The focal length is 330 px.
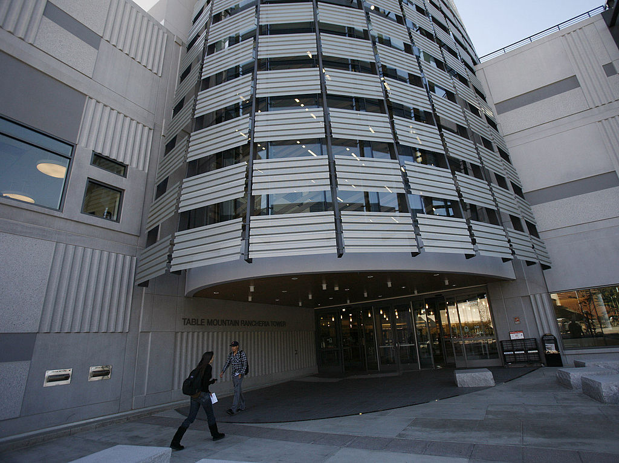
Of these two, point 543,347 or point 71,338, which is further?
point 543,347

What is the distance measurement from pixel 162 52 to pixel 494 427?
15.8 m

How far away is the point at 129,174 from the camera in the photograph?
10883mm

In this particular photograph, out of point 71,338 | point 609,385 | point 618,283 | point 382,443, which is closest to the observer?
point 382,443

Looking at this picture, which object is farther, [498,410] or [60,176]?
[60,176]

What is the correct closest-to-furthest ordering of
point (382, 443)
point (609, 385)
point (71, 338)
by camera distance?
1. point (382, 443)
2. point (609, 385)
3. point (71, 338)

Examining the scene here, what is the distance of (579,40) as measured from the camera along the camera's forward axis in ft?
50.0

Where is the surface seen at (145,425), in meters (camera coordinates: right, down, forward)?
(-4.03, 4.79, 8.20)

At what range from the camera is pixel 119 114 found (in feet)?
36.1

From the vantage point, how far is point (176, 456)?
5.50 m

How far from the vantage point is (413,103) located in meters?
11.5

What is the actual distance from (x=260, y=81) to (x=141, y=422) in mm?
10160

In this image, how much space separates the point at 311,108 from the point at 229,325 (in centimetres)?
864

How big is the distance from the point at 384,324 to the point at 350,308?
1.94 meters

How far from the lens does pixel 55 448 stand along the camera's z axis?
679 centimetres

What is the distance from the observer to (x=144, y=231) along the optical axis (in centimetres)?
1085

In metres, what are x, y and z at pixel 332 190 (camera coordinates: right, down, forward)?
(0.60, -1.07, 8.82)

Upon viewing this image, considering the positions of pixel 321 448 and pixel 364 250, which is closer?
pixel 321 448

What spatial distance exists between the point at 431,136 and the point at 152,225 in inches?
379

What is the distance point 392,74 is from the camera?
12266 mm

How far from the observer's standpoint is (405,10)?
13773 millimetres

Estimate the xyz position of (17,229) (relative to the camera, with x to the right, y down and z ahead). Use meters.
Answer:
(-6.99, -0.06, 7.97)

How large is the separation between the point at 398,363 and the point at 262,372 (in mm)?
6422
